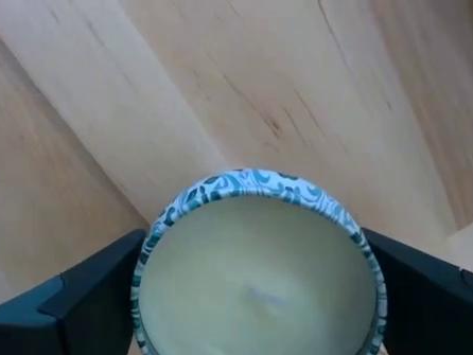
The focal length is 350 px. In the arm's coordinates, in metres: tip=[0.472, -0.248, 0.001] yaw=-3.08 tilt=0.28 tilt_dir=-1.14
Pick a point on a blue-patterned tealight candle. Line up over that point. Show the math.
Blue-patterned tealight candle: pixel (260, 287)
Going straight down, the gripper lands at: (256, 249)
Error right in the picture ~ 0.001 m
Error up in the picture ~ -0.003 m
Picture right, in the arm's axes = (cos(yaw), sin(yaw)) = (cos(-3.08), sin(-3.08)) = (-0.998, -0.062)
Picture up, in the arm's axes = (-sin(yaw), cos(yaw)) = (0.062, -0.998)
Move = error right * picture right + error up * picture up = 0.001 * (-0.998, -0.062) + (-0.003) * (0.062, -0.998) = (-0.001, 0.003) m
Target = tip + move = (0.472, -0.248) + (-0.001, 0.003) = (0.471, -0.245) m
Length of the move = sqrt((-0.001)**2 + 0.003**2) = 0.003 m
Lined up before the move (within 0.02 m)? 0.003 < 0.02, so yes
